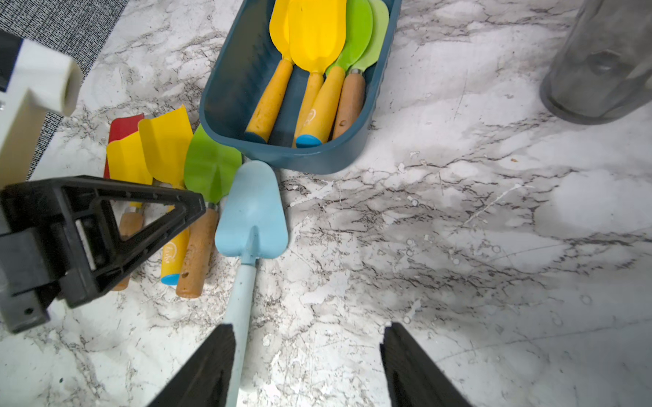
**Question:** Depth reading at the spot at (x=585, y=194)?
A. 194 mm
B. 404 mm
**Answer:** A.

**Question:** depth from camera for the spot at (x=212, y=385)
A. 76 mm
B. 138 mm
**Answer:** A.

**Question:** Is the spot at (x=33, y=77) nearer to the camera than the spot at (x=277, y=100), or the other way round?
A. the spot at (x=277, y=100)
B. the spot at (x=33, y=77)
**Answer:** B.

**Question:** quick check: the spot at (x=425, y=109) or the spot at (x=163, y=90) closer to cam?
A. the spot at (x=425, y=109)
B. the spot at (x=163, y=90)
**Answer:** A.

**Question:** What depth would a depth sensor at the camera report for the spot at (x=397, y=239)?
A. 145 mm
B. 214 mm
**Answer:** B.

